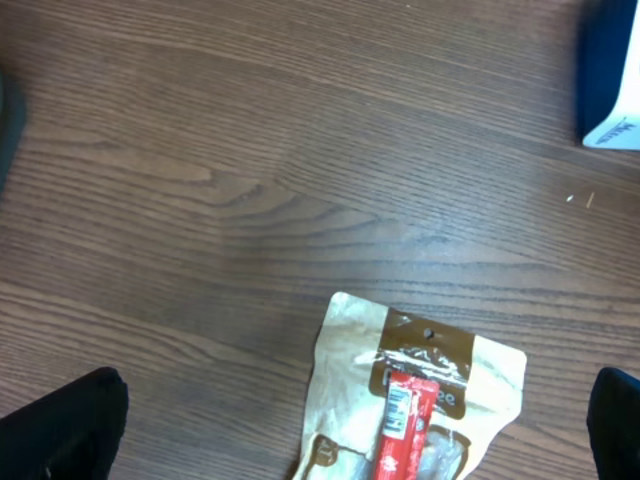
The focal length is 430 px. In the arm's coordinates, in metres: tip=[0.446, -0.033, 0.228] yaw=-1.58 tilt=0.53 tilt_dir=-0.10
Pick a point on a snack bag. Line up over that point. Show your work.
Snack bag: at (378, 340)
Going straight down, the gripper lands at: (332, 307)
Offset right in the image ≈ 0.033 m
Offset up in the image ≈ -0.023 m
Image right, in the arm's axes = (cos(yaw), sin(yaw)) = (cos(-1.58), sin(-1.58)) = (-0.009, -1.000)
Image up, in the arm's axes = (-sin(yaw), cos(yaw)) = (1.000, -0.009)
Move = offset right × image right + offset up × image up = 0.033 × (-0.009, -1.000) + (-0.023) × (1.000, -0.009) = (-0.023, -0.033) m
Goal = tip + move = (0.446, -0.033) + (-0.023, -0.033) = (0.423, -0.066) m
Length of the move = √((-0.023)² + (-0.033)²) = 0.040 m
Lined up already (within 0.02 m)? 0.040 ≥ 0.02, so no
